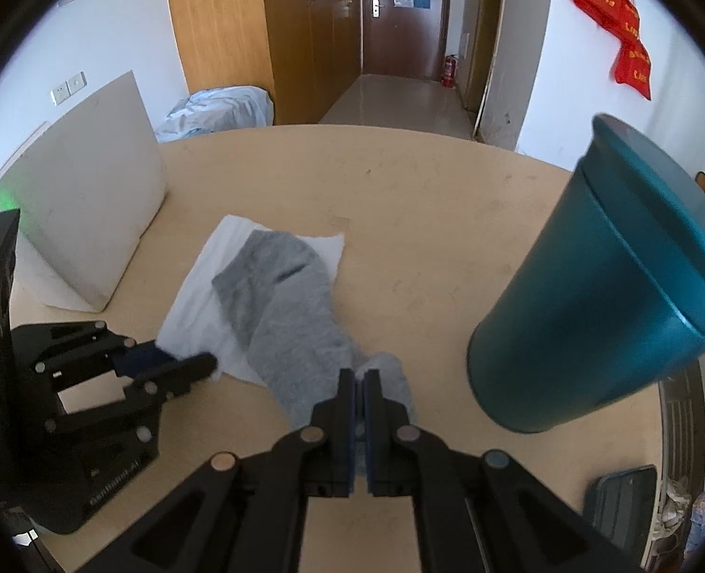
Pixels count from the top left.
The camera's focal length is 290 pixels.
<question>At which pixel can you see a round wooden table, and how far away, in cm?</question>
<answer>(405, 218), 22 cm</answer>
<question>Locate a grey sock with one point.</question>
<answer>(292, 322)</answer>
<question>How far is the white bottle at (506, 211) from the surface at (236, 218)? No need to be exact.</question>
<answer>I don't see any white bottle in this image.</answer>
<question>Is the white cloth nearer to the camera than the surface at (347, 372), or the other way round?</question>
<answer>The surface at (347, 372) is nearer the lens.</answer>
